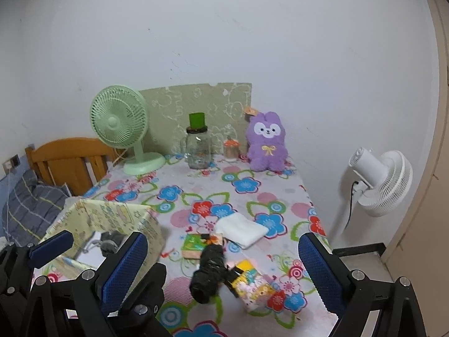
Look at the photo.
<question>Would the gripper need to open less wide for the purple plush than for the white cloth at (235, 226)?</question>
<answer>No.</answer>
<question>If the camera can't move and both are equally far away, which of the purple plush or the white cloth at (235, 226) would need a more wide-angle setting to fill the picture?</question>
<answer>The purple plush.</answer>
